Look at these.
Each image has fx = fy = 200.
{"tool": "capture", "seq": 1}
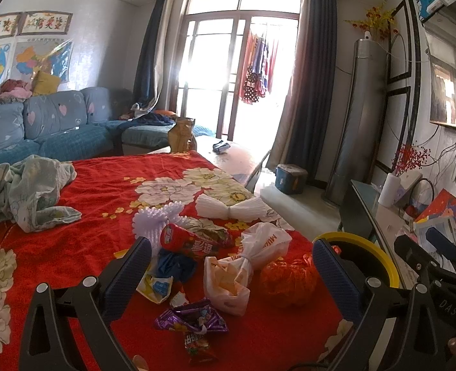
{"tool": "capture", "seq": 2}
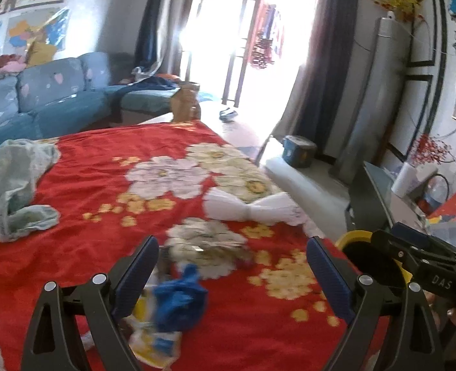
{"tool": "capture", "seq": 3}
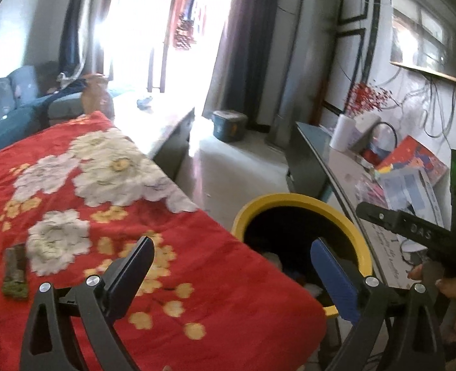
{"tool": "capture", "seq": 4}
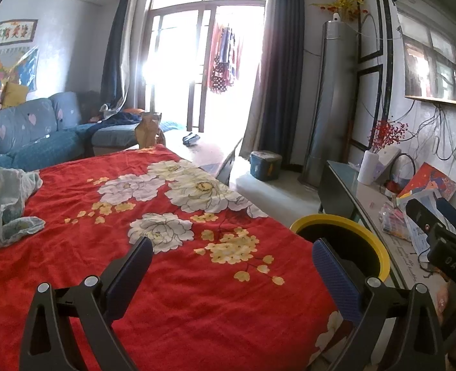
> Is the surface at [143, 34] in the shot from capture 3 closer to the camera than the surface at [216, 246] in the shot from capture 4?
no
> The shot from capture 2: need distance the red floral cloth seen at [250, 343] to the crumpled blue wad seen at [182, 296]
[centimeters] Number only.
9
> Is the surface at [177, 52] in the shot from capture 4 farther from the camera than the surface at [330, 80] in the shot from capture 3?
yes
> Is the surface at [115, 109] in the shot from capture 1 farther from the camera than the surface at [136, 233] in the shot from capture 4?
yes
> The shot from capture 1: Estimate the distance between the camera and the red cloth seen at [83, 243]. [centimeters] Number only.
26
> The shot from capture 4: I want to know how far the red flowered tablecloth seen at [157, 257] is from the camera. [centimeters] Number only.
25
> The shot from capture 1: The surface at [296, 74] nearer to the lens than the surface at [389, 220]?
no
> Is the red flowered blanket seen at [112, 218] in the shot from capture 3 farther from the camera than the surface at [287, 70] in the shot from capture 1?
no
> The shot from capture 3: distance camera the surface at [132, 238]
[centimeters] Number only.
20
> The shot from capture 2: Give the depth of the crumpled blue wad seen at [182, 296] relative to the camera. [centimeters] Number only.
16
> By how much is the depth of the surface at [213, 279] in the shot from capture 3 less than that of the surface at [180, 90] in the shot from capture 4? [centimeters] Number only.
229
